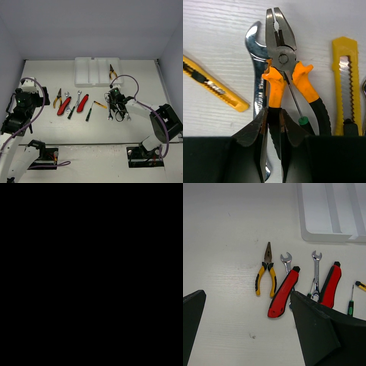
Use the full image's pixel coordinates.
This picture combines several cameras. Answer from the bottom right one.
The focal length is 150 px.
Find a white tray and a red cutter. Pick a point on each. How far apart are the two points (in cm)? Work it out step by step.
White tray: at (323, 237), depth ≈ 43.3 cm
Red cutter: at (283, 294), depth ≈ 37.6 cm
Gap in the image plane ≈ 20.4 cm
Depth gap = 43.3 − 37.6 = 5.7 cm
Total distance = √(gap in the image plane² + depth gap²) = √(20.4² + 5.7²) = 21.2 cm
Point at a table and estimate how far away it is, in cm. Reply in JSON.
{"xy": [209, 229], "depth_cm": 46.2}
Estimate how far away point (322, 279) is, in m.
0.417
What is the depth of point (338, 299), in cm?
40.1
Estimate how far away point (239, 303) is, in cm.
39.3
